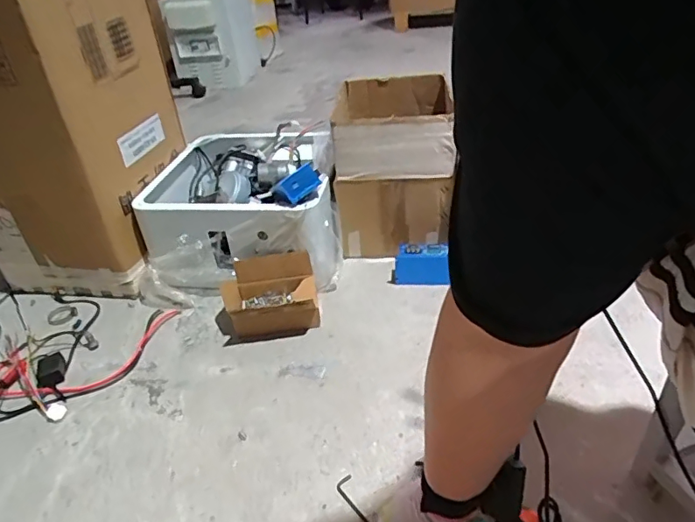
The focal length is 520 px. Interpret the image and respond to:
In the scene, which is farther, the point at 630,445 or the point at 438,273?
the point at 438,273

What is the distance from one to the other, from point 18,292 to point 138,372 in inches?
15.23

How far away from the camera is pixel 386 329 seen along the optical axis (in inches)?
37.89

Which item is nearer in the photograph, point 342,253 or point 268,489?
point 268,489

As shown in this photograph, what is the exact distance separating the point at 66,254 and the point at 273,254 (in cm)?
48.9

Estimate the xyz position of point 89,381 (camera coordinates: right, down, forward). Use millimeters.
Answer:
(-448, 209, 896)

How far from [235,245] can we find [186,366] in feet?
0.849

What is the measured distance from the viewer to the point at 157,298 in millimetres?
1052

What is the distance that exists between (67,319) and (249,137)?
0.571 meters

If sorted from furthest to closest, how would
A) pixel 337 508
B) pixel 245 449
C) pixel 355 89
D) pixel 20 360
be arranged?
1. pixel 355 89
2. pixel 20 360
3. pixel 245 449
4. pixel 337 508

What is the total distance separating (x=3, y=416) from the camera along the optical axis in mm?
839

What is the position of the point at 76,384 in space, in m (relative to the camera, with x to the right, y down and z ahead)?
(-0.467, 0.212, 0.889)

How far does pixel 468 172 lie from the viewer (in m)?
0.327

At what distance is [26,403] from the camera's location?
85.9 centimetres

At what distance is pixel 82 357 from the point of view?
93.6 centimetres

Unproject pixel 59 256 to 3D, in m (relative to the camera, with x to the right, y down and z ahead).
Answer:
(-0.640, -0.011, 1.145)

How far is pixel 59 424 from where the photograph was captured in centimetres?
82.6

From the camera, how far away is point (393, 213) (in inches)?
43.00

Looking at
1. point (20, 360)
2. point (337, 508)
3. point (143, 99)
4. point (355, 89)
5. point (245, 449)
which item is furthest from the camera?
point (355, 89)

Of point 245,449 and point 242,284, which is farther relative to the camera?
point 242,284

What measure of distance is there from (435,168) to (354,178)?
0.538 ft

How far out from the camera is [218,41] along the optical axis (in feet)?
6.735

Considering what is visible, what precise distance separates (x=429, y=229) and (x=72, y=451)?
0.766 m
